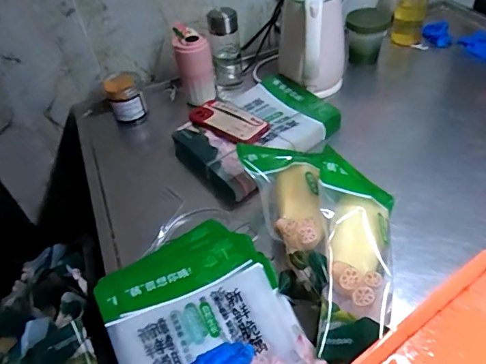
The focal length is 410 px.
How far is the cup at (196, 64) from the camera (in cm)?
93.3
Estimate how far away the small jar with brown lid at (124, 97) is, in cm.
93.3
